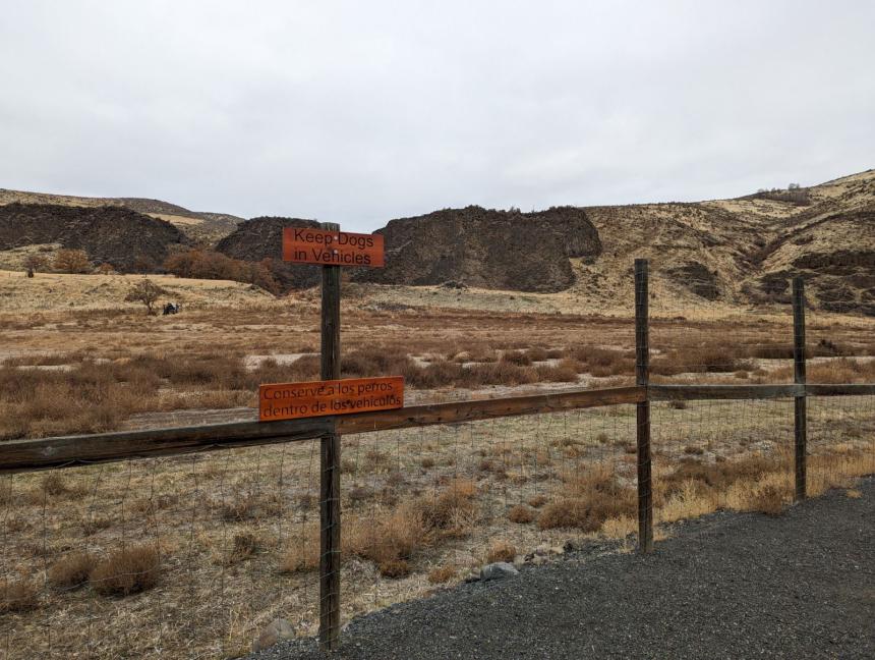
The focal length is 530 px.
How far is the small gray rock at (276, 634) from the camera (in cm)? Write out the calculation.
Edges: (252, 645), (294, 629)
Actual size: about 32.1 cm
Size in the image = sqrt((294 - 252)^2 + (645 - 629)^2) = 45 px
Depth = focal length * actual size / size in the image = 530 * 32.1 / 45 = 378.1 cm
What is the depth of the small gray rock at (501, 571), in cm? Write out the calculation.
Edges: (479, 575), (518, 569)
Actual size: about 34.1 cm
Size in the image = sqrt((518 - 479)^2 + (575 - 569)^2) = 39 px
Depth = focal length * actual size / size in the image = 530 * 34.1 / 39 = 463.4 cm
